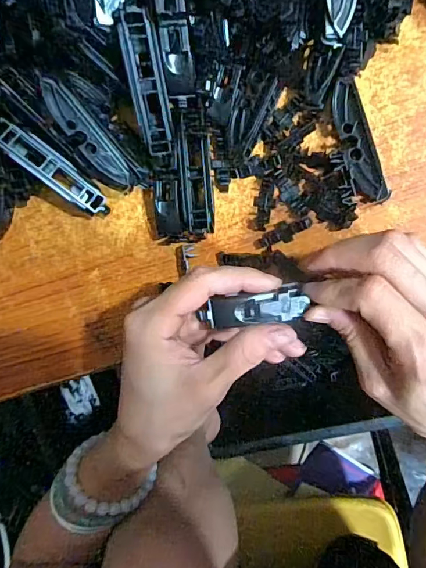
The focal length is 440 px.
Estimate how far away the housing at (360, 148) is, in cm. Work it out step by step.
Edge pixels: (337, 80), (377, 203)
True span ≈ 7.9 cm
Apparent span = √((377 − 337)² + (203 − 80)²) = 129 px
Distance = focal length × true span ÷ apparent span = 440 × 7.9 ÷ 129 = 26.9 cm
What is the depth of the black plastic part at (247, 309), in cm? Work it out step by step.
Edge pixels: (198, 318), (309, 299)
True span ≈ 6.0 cm
Apparent span = √((309 − 198)² + (318 − 299)²) = 113 px
Distance = focal length × true span ÷ apparent span = 440 × 6.0 ÷ 113 = 23.4 cm
